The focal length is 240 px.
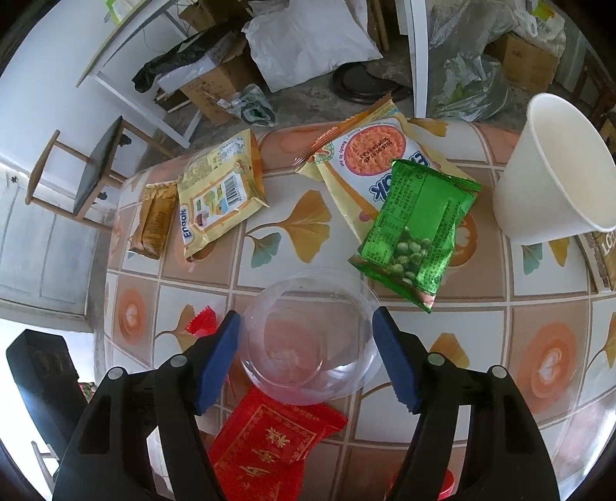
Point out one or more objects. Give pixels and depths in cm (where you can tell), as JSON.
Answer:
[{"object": "red packet", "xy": [269, 447], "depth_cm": 11.9}, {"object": "white paper cup", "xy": [558, 169]}, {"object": "clear plastic bowl", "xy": [308, 335]}, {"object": "green pea packet", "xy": [419, 227], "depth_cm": 10.9}]

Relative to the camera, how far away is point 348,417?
12.4 cm

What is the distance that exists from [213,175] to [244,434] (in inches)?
8.00

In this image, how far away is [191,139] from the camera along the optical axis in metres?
1.010

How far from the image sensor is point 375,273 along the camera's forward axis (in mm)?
121

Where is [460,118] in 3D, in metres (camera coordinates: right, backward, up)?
(0.539, -0.590, 0.474)

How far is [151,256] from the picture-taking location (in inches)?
8.41

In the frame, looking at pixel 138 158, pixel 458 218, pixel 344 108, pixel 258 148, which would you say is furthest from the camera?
pixel 138 158

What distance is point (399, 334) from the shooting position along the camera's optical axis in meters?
0.084

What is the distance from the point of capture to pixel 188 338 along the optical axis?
17.8 centimetres

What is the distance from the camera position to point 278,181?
183 mm

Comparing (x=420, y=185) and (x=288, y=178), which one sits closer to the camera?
(x=420, y=185)

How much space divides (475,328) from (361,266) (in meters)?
0.084

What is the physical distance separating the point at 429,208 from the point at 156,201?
25.1 centimetres

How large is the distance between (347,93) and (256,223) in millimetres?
855

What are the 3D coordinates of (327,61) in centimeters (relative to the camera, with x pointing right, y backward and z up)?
(9.6, -78.1, 84.7)

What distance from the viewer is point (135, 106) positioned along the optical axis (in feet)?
2.224

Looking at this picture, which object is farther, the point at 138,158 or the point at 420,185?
the point at 138,158
